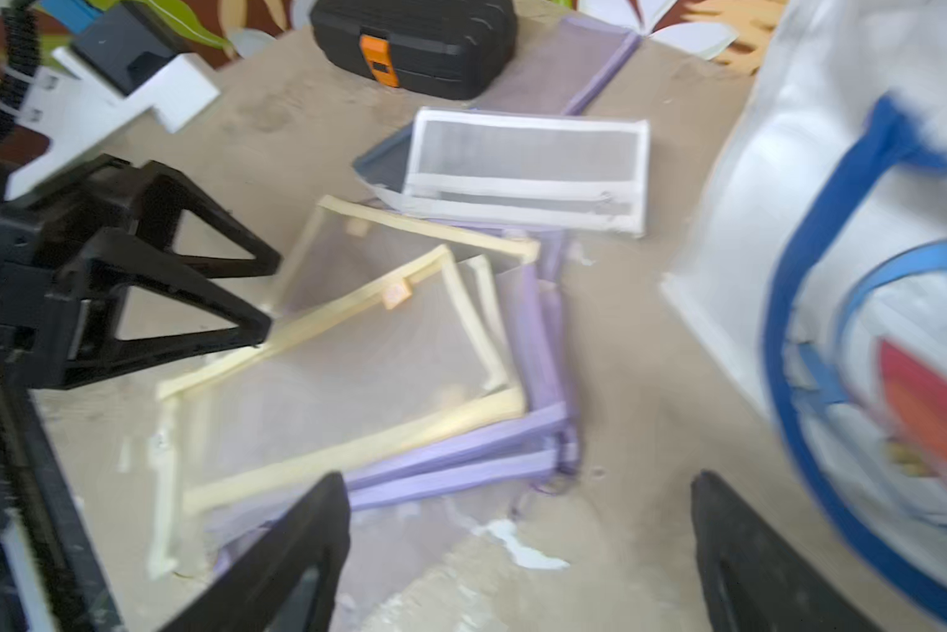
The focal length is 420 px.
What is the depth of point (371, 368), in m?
0.30
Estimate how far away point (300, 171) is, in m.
0.46
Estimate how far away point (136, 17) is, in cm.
17.7
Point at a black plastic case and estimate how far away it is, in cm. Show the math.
Position in the image: (444, 24)
Edges: (310, 13), (513, 51)
Apparent size = √((513 - 310)² + (51 - 13)²) = 207 px
Physical size ≈ 25.0 cm
Distance = focal length · physical size / apparent size = 420 · 25.0 / 207 = 50.7 cm
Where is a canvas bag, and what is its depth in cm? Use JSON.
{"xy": [891, 283], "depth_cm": 18.4}
